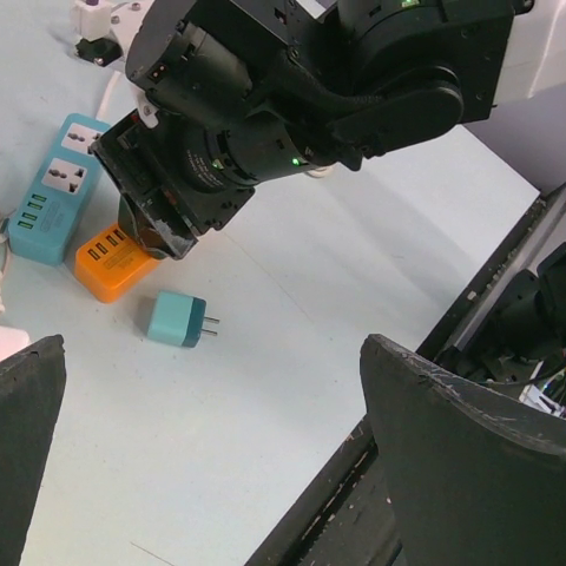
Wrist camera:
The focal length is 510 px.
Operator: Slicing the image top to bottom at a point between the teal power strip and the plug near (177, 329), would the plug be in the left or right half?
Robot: Right.
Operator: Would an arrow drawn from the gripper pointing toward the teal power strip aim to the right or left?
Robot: Left.
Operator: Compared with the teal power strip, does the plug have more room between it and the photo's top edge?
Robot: Yes.
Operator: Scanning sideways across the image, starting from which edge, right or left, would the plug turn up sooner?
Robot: Left.
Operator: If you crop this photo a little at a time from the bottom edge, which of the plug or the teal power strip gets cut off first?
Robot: The plug.
